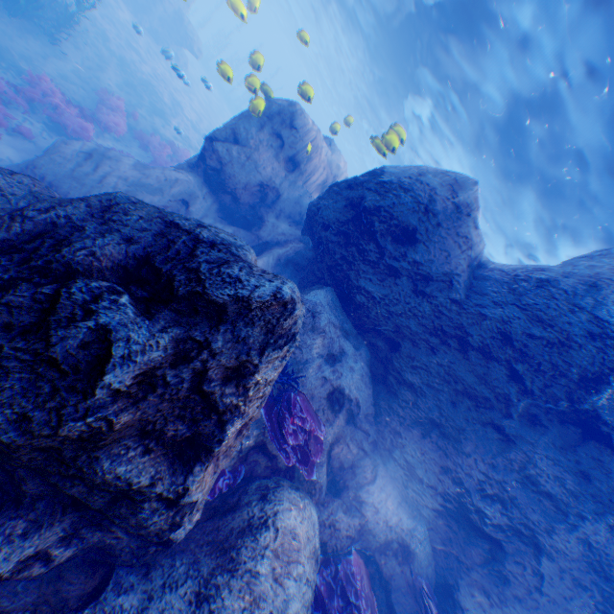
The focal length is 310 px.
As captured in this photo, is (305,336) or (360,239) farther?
(360,239)

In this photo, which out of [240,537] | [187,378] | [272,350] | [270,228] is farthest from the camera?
[270,228]

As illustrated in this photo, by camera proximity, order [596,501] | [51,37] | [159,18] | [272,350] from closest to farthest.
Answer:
1. [272,350]
2. [596,501]
3. [51,37]
4. [159,18]

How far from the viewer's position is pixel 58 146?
8.52m

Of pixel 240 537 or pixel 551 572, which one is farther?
pixel 551 572

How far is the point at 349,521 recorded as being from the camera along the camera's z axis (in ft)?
18.0

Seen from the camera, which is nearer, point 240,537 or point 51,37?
point 240,537

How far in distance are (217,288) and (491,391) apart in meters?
5.77

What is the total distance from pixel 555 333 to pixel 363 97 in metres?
31.0

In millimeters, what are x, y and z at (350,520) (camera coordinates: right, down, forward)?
(784, 3832, 5512)

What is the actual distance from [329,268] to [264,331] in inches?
193

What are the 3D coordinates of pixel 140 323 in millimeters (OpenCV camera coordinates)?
(-1177, 119, 2170)

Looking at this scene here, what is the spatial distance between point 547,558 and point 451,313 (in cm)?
466

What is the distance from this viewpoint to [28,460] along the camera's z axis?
2.04 metres

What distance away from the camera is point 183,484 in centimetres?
259

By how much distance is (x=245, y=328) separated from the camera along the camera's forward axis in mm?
2492

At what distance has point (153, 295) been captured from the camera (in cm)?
245

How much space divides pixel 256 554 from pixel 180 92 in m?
28.8

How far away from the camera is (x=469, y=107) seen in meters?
13.4

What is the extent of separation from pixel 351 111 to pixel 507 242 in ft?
96.4

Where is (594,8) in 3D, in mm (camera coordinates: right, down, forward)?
(6329, -6582, 6762)

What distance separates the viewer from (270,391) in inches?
117

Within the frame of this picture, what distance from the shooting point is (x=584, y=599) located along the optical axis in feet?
18.0
